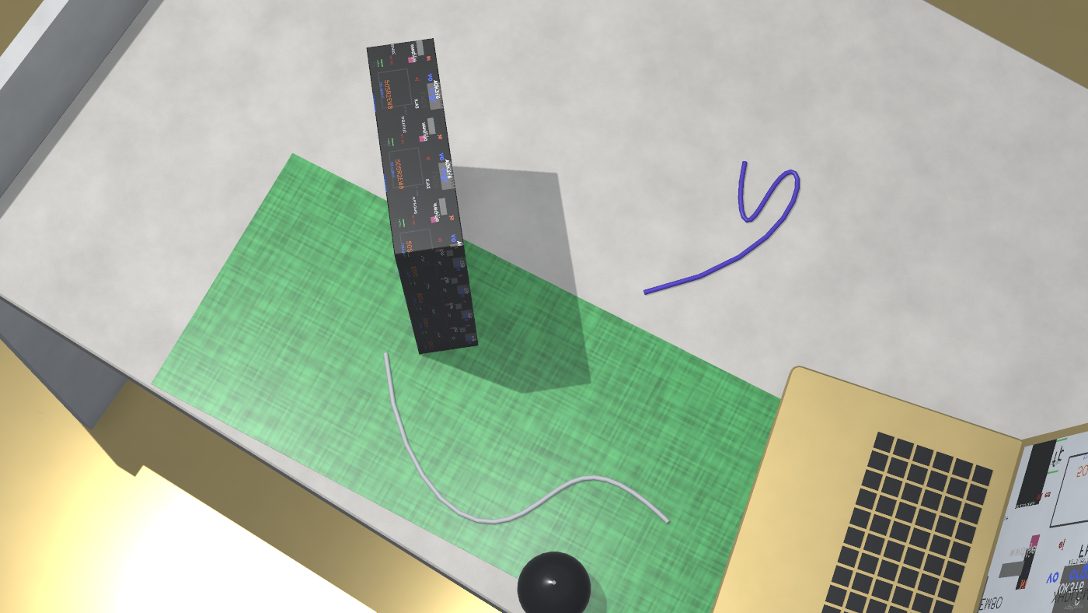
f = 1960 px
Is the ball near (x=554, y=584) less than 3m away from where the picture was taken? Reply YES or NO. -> YES
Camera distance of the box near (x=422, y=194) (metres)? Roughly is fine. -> About 1.6m.
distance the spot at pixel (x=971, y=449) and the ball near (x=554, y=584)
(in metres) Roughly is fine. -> Somewhere around 0.4m.
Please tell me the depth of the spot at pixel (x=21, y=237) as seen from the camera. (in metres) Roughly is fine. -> Close to 1.9m.
